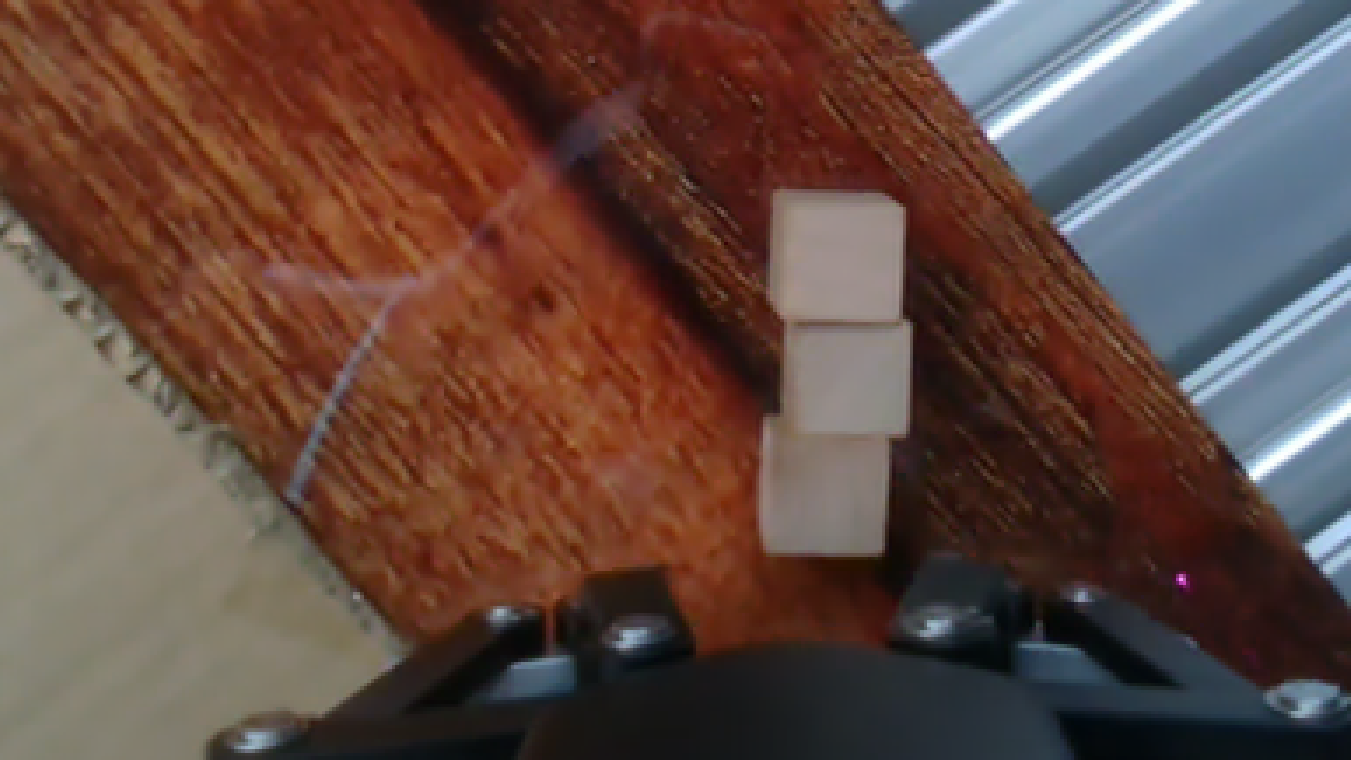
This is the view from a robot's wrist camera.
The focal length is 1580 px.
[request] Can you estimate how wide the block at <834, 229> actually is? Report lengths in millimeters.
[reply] 22 millimeters
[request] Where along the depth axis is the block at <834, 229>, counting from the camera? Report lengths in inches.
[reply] 10.2 inches
